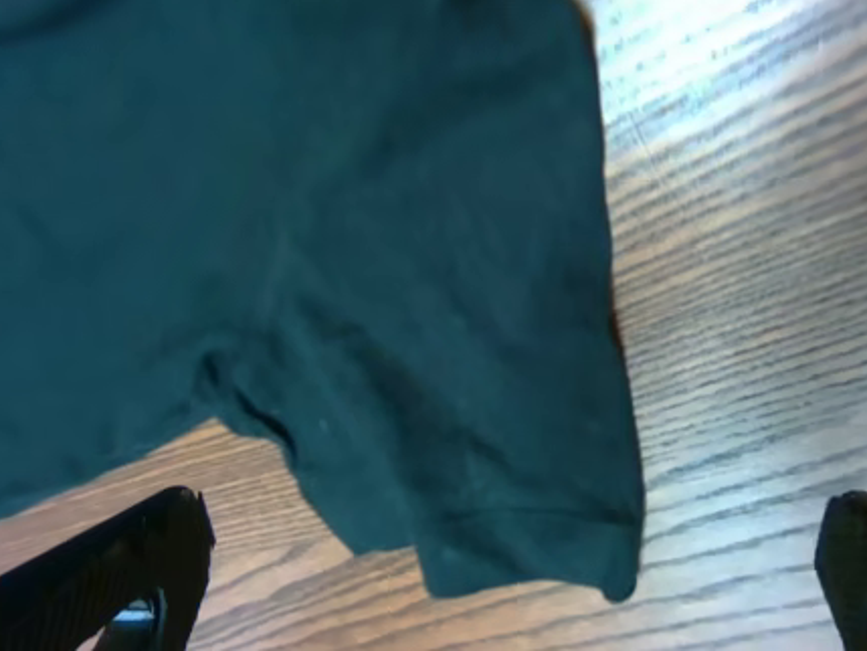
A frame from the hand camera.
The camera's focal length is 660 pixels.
Q1. Relative to the gripper's current aim, how far over and up or down is the black cloth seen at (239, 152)?
A1. 0.087 m to the left, 0.024 m up

Q2. how far do I still have to push forward to be even with the black cloth
A2. ~0.131 m

